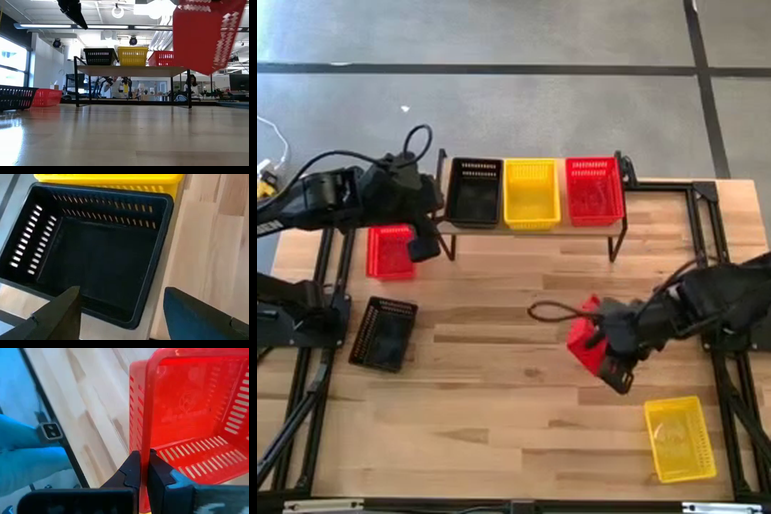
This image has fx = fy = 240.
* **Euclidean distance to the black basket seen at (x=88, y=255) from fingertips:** 153 millimeters.
